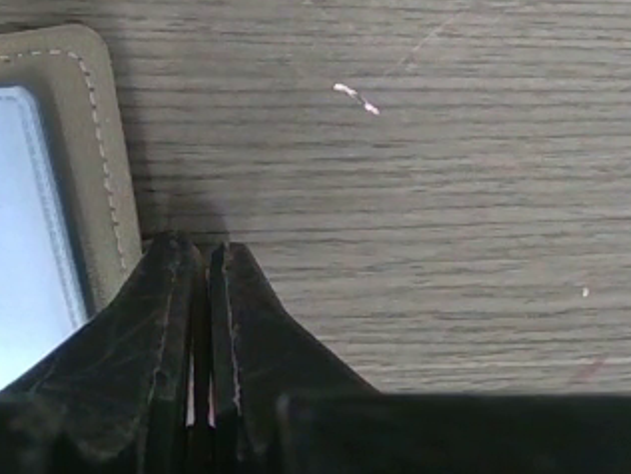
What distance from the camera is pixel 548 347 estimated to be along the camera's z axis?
0.624 ft

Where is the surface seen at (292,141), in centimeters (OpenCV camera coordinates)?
(-0.4, -1.6, 14.6)

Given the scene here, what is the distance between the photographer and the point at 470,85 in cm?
14.9

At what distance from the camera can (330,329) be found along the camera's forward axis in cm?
17.2

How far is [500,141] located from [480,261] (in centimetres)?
2.6

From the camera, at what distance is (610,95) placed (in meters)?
0.16

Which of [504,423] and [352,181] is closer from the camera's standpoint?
[504,423]

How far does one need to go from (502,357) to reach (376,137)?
2.49 inches

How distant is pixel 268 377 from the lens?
0.294 feet

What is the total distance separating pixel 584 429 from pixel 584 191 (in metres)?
0.14

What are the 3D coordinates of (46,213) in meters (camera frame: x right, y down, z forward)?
(-0.043, -0.004, 0.133)

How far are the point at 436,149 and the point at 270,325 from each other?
0.201ft

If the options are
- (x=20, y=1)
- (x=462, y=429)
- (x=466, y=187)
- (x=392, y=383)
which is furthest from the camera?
(x=392, y=383)

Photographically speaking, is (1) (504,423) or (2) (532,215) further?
(2) (532,215)

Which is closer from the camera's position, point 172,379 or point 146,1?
point 172,379

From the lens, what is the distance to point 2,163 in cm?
12.8

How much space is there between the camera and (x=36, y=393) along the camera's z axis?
8.2 centimetres

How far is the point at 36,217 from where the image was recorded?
13.3cm

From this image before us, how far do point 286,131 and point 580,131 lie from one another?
5.5 centimetres

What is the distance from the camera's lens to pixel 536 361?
0.630ft

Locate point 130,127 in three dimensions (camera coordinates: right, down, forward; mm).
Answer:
(-30, -18, 137)

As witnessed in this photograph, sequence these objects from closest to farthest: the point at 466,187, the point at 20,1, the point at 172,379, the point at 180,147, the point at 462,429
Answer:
the point at 462,429
the point at 172,379
the point at 20,1
the point at 180,147
the point at 466,187
